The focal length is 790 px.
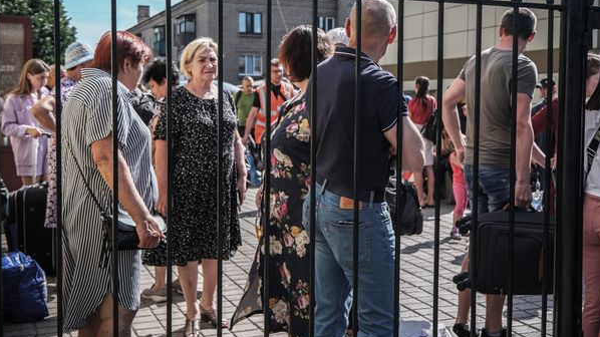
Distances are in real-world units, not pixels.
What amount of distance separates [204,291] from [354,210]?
2839 mm

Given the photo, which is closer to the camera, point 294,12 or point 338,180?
point 338,180

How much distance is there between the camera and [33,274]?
598 centimetres

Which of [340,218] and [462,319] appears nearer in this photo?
[340,218]

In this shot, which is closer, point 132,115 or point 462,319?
point 132,115

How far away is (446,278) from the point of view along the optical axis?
7.35 meters

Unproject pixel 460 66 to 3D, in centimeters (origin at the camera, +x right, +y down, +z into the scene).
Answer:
(408, -259, 2013)

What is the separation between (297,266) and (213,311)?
1.88m

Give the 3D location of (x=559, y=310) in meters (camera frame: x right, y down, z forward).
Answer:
(1.27, 0.69, 3.82)

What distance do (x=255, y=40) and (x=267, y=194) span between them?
5786 centimetres

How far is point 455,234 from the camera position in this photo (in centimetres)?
960

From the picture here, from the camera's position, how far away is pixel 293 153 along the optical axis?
4.31 meters

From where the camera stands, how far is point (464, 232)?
4.49m

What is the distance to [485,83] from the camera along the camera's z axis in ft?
16.8

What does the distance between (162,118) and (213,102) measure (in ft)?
1.33

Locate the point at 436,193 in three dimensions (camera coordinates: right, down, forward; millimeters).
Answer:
(593, 106, 3413)

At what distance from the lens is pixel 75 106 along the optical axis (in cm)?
389

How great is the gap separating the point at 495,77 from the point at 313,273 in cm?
233

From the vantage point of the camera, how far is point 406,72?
2227 cm

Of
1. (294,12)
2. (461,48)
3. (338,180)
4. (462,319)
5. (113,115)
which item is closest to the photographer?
(113,115)

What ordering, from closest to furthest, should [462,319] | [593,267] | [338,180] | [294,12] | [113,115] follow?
[113,115] → [338,180] → [593,267] → [462,319] → [294,12]

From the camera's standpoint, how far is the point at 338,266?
3.90m

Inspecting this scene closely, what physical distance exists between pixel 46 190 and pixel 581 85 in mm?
5324
